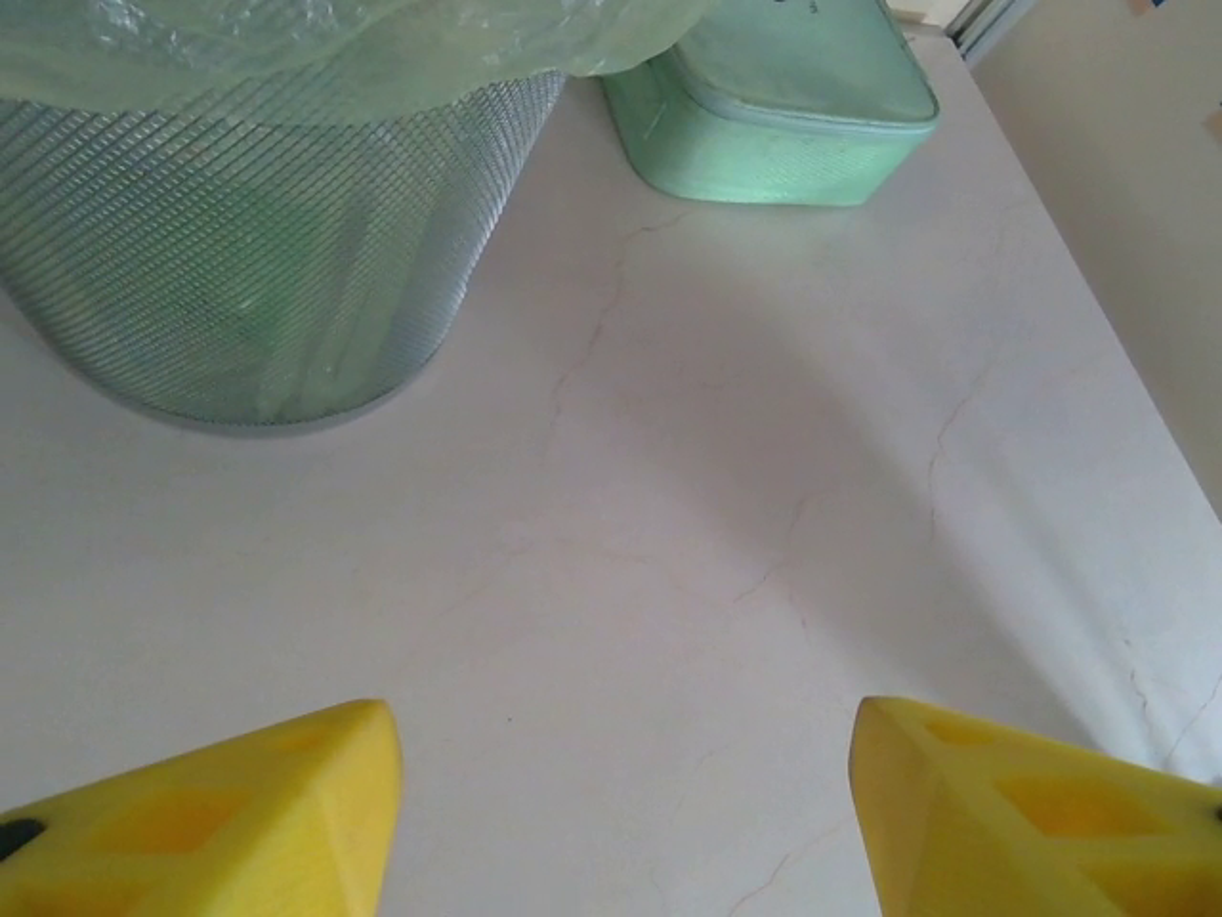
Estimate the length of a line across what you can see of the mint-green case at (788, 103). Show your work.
Real span ≈ 23.9 cm
Opposite edges: (608, 103), (938, 103)
Span in the image = 938 - 608 = 330 px
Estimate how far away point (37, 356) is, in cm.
34.3
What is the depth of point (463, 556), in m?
0.38
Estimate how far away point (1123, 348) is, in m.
0.67
